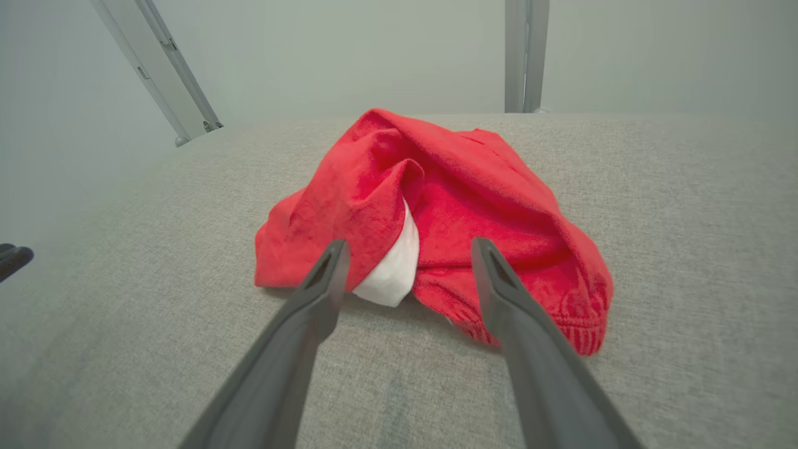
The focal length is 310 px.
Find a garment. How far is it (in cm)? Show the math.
Location: (419, 188)
Opposite edges: (301, 190), (606, 267)
Size in the image = √((606 − 301)² + (267 − 190)²) = 315 px
Actual size ≈ 15.5 cm
Distance from the camera = focal length × actual size ÷ size in the image = 310 × 15.5 ÷ 315 = 15.3 cm
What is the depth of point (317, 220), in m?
0.165
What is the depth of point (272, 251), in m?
0.189
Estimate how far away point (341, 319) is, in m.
0.179
